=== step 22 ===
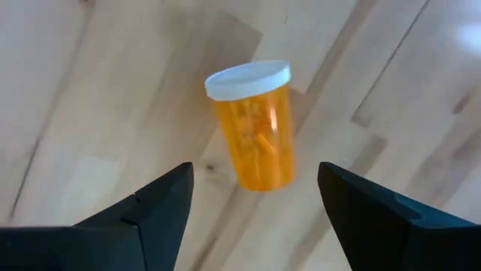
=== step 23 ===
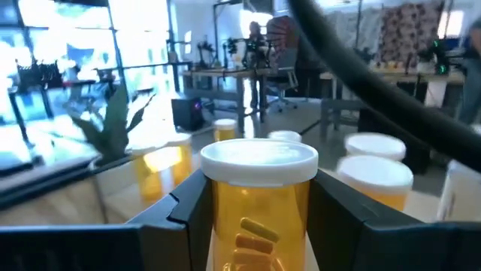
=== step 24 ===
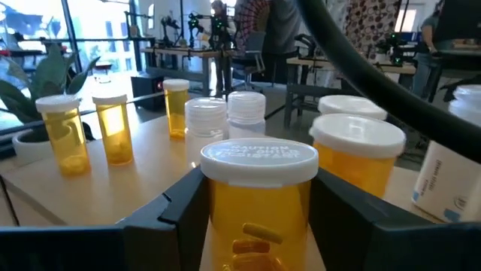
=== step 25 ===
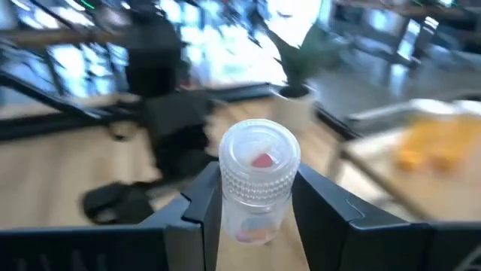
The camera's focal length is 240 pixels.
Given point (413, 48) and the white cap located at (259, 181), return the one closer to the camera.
The white cap located at (259, 181).
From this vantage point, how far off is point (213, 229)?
7.5 cm.
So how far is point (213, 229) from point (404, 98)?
329.2 cm.
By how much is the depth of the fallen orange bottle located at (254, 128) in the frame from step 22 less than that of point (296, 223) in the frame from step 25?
21.4 cm.
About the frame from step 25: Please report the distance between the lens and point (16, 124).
51.7 cm.
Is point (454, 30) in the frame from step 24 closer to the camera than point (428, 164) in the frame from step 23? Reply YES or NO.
NO.
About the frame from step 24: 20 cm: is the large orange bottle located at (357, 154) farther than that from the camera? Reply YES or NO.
NO.
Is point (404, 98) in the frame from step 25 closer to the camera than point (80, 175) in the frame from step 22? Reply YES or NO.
NO.
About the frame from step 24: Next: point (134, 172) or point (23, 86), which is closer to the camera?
Point (134, 172).
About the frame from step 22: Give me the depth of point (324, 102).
17.2 cm.
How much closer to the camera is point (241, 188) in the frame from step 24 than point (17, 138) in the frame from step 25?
41.9 cm.
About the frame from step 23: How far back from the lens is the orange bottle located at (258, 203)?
8.5 cm.
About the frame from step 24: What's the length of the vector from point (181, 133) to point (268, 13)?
420.8 cm.
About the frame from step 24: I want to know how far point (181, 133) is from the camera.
26.7 cm.
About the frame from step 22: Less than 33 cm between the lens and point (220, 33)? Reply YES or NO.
YES.
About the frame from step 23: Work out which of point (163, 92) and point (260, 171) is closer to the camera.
Point (260, 171).
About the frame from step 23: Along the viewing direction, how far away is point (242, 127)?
363.7 cm.
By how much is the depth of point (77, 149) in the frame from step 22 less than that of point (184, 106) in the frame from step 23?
351.6 cm.
